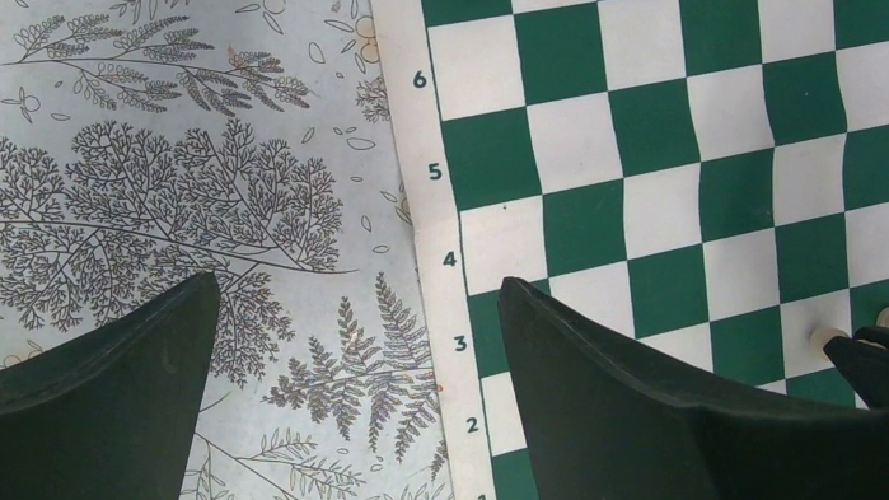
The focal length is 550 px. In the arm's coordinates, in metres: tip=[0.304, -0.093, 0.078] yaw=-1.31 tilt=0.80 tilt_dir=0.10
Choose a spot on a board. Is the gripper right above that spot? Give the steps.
Board: at (649, 115)
Going straight down, the gripper lands at: (335, 250)
Gap right in the picture ≈ 0.135 m
Gap up in the picture ≈ 0.056 m
Picture right, in the arm's axes = (cos(yaw), sin(yaw)) = (cos(-1.31), sin(-1.31)) = (0.258, -0.966)
Picture up, in the arm's axes = (-sin(yaw), cos(yaw)) = (0.966, 0.258)
Move = gap right × picture right + gap up × picture up = 0.135 × (0.258, -0.966) + 0.056 × (0.966, 0.258) = (0.089, -0.116) m
Goal = tip + move = (0.304, -0.093) + (0.089, -0.116) = (0.393, -0.209) m
Distance to move = √(0.089² + (-0.116)²) = 0.146 m
Lined up (within 0.02 m)? 0.146 ≥ 0.02, so no
